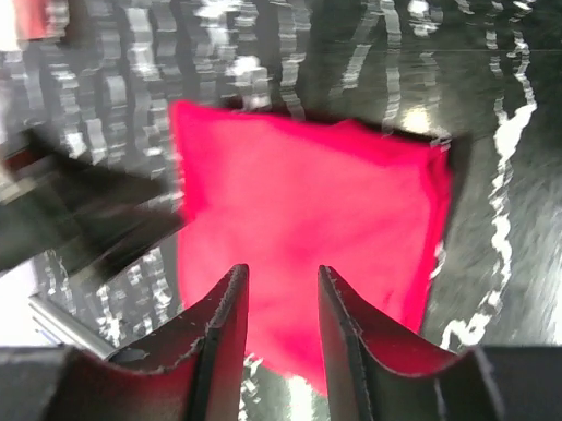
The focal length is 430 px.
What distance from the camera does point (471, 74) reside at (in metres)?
0.227

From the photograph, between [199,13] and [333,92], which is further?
[199,13]

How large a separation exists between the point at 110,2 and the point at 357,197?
0.319m

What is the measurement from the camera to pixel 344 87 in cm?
27.7

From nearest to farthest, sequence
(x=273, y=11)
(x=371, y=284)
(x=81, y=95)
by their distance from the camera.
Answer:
(x=371, y=284)
(x=273, y=11)
(x=81, y=95)

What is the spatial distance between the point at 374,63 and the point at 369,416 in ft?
0.771

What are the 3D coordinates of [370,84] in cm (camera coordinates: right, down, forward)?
(5.6, -7.8, 26.5)

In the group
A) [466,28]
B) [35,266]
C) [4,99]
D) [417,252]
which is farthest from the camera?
[35,266]

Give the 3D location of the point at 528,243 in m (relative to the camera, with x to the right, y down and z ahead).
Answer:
(0.136, 0.018, 0.231)

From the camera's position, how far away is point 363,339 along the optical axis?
0.082m

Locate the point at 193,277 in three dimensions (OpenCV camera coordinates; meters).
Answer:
(-0.080, 0.062, 0.394)

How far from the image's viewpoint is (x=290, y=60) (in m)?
0.297

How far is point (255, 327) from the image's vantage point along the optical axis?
0.344 metres

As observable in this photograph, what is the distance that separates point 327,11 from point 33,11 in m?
0.373

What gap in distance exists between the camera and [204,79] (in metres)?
0.356

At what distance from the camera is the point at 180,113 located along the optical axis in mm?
335

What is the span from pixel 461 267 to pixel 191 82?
25.9 cm

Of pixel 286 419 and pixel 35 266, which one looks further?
pixel 35 266

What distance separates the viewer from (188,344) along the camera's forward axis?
0.080 meters

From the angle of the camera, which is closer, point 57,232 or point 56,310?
point 57,232

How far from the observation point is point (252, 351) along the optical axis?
355 millimetres

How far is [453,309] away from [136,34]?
1.165ft

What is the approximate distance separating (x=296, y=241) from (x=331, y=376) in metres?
0.198
